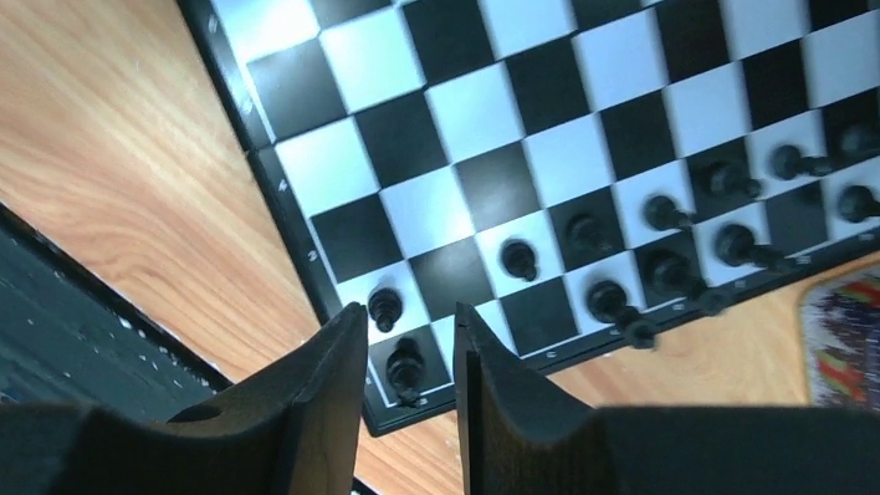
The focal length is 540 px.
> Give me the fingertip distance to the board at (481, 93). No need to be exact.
11 cm
